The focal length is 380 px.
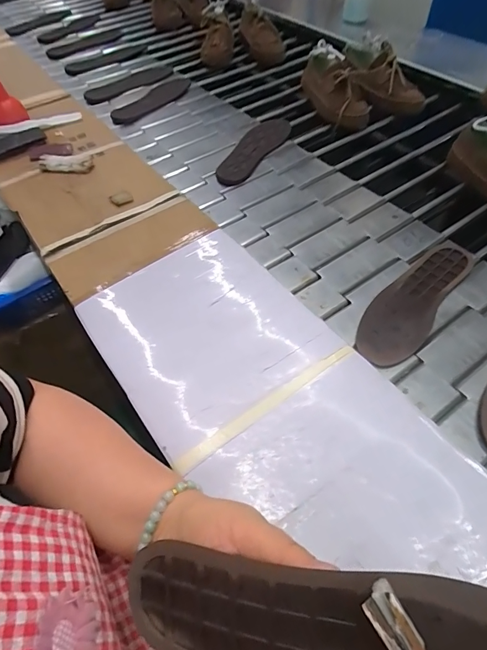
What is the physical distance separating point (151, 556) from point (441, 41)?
4.653 feet

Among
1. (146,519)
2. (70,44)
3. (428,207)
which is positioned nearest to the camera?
(146,519)

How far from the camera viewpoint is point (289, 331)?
48.3 cm

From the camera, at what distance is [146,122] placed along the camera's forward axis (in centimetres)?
90.5

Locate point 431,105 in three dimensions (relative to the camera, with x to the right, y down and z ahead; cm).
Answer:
(43.0, -50.3, 87.0)

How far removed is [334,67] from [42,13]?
1.29 meters

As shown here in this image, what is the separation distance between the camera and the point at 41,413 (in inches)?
12.77

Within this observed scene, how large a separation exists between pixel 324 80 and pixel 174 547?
3.179ft

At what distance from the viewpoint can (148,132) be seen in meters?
0.88

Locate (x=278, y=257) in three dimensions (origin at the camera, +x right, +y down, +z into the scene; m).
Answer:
(0.057, -0.111, 0.620)

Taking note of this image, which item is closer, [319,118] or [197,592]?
[197,592]

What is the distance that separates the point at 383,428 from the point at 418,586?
227 mm

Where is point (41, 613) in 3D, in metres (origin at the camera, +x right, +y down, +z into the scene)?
(-0.096, 0.138, 0.182)

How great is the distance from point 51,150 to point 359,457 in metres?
0.77

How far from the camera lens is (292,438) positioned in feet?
1.30

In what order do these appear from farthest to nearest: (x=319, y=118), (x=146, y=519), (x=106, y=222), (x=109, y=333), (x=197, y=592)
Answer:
(x=319, y=118)
(x=106, y=222)
(x=109, y=333)
(x=146, y=519)
(x=197, y=592)

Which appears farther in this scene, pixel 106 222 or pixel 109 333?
pixel 106 222

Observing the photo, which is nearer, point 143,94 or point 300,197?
point 300,197

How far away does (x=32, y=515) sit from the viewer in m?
0.21

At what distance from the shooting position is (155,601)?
0.23 meters

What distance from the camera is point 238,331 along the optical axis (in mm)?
488

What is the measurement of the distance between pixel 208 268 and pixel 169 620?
1.339 ft

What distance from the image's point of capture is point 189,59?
3.566ft
